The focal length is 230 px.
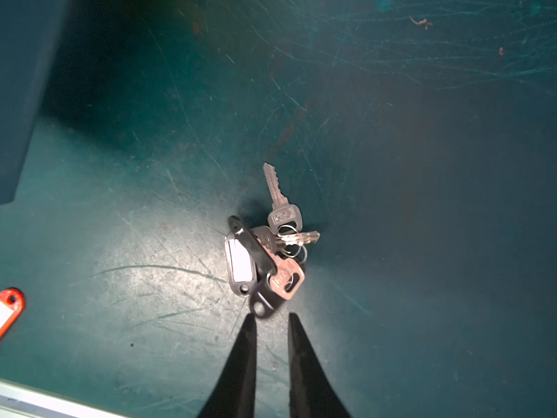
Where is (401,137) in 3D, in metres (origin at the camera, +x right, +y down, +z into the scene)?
(0.093, -0.051, 0.183)

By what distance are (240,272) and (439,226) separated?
156 millimetres

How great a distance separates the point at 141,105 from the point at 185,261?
120 mm

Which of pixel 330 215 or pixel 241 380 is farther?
pixel 330 215

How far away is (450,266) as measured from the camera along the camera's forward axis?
0.616 feet

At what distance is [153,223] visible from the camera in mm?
180

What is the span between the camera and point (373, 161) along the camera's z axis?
0.18 metres

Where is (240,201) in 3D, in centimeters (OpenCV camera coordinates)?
(-3.0, -0.5, 18.1)

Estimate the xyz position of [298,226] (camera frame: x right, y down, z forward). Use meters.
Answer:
(0.015, 0.012, 0.182)

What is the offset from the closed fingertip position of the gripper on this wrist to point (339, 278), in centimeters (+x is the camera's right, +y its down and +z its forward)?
(5.1, 0.1, 8.9)

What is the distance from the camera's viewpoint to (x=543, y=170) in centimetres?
18.7

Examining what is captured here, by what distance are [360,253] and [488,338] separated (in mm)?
115

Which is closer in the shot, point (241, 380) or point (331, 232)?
point (241, 380)

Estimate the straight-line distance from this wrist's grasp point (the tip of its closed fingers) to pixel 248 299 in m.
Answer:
0.09

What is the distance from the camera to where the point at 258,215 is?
0.597 ft

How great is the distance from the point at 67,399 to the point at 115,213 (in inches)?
5.74

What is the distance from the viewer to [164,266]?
0.595ft

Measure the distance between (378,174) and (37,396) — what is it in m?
0.32

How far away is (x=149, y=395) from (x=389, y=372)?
190mm

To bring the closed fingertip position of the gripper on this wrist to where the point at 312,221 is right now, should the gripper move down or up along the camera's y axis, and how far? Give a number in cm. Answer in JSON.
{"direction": "up", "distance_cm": 4.0}

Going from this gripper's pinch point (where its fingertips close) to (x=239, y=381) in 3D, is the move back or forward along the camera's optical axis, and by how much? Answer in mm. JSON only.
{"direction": "back", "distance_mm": 30}

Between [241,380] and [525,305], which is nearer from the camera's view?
[241,380]

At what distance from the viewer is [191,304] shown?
18.3 centimetres

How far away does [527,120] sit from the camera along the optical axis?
0.607ft

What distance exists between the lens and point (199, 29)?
176 mm
